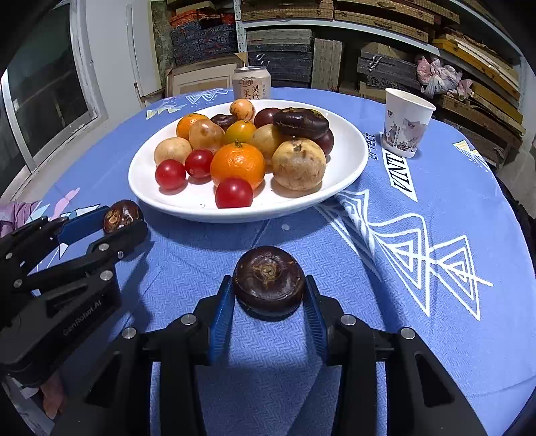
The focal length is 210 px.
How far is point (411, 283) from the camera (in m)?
0.119
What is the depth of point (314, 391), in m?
0.086
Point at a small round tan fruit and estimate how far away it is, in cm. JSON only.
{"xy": [298, 161], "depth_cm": 14.8}
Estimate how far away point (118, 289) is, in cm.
7.6
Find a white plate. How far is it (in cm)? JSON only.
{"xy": [339, 168], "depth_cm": 18.3}
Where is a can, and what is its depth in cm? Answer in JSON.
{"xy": [252, 82], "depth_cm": 26.4}
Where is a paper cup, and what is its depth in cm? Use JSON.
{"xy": [408, 112], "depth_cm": 17.9}
